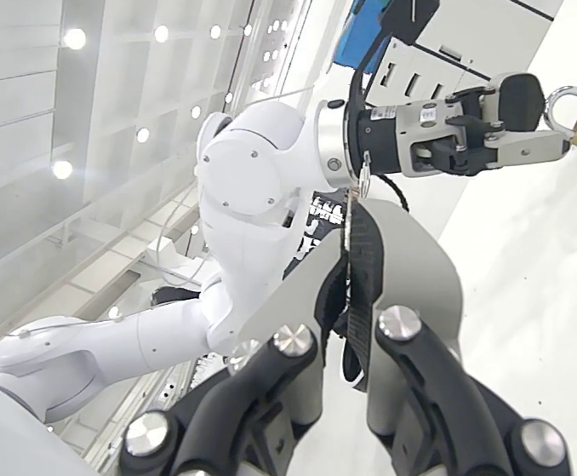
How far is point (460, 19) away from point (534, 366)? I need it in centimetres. 210.1 cm.
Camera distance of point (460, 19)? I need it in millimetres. 1893 mm.
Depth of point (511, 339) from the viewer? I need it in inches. 13.4 in.
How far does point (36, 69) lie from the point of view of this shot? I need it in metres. 3.387 m.
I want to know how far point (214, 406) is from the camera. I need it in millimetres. 76 mm.
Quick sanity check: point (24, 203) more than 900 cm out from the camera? No.
